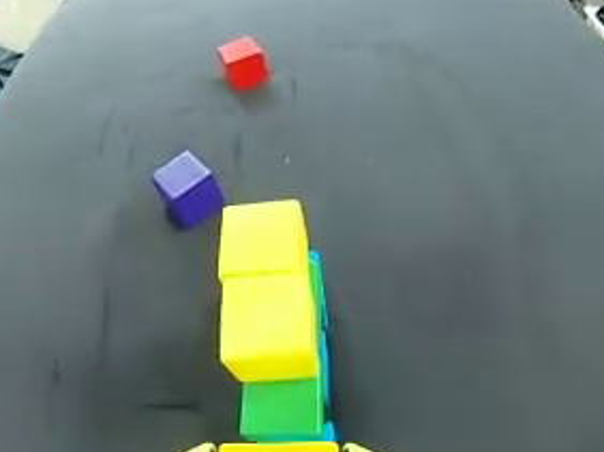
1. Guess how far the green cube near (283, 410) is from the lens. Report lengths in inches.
6.4
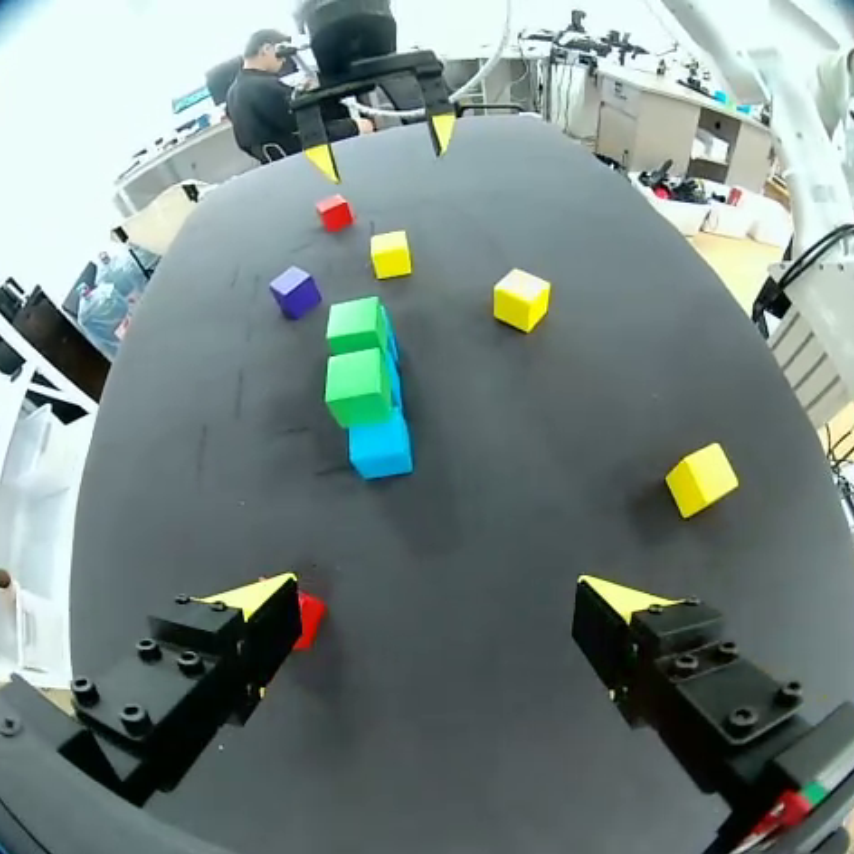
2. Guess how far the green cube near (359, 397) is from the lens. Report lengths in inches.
7.4
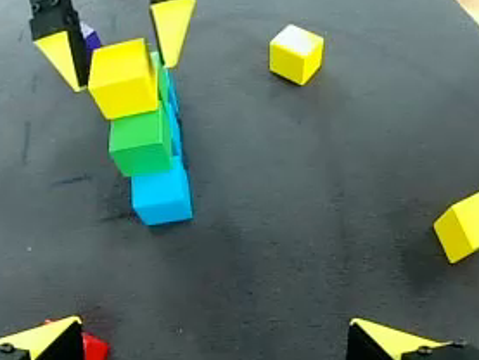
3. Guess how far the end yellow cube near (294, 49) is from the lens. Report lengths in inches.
9.6
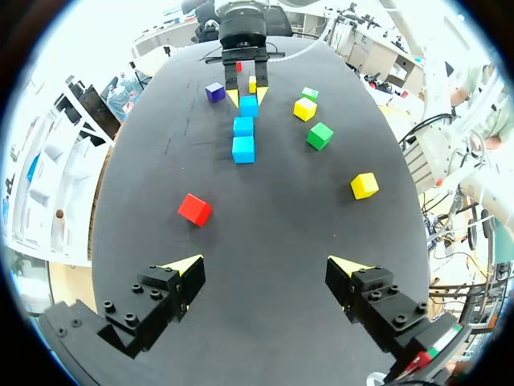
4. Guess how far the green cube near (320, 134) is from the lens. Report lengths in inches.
9.7
